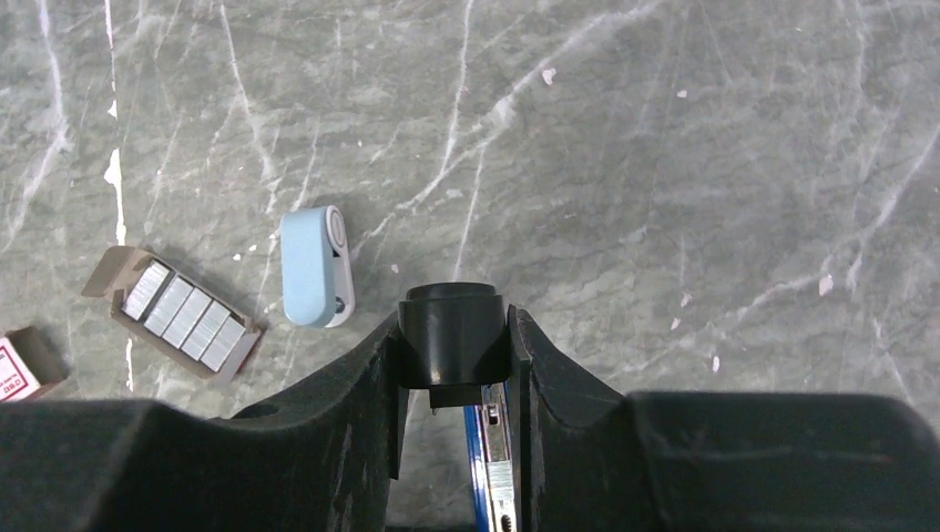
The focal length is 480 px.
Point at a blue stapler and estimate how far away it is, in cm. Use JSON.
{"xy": [315, 246], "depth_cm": 24.3}
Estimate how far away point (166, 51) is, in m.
0.285
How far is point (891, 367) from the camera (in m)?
0.265
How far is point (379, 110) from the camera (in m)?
0.279
